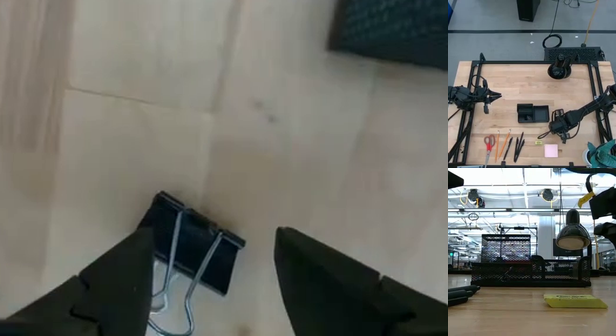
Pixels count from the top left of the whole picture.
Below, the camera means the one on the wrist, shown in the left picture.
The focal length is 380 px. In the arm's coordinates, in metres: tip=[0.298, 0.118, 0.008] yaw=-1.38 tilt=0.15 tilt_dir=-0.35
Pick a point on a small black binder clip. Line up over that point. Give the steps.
Small black binder clip: at (192, 260)
Spot straight below the gripper: (206, 223)
Offset right in the picture ≈ -0.004 m
Offset up in the picture ≈ -0.012 m
Picture right, in the arm's axes = (cos(yaw), sin(yaw)) = (cos(-1.38), sin(-1.38)) = (0.190, -0.982)
Picture up, in the arm's axes = (-sin(yaw), cos(yaw)) = (0.982, 0.190)
Move = offset right × picture right + offset up × picture up = -0.004 × (0.190, -0.982) + (-0.012) × (0.982, 0.190) = (-0.013, 0.002) m
Goal = tip + move = (0.298, 0.118) + (-0.013, 0.002) = (0.285, 0.120) m
Distance to move = √((-0.013)² + 0.002²) = 0.013 m
Lined up already (within 0.02 m)? 0.013 < 0.02, so yes
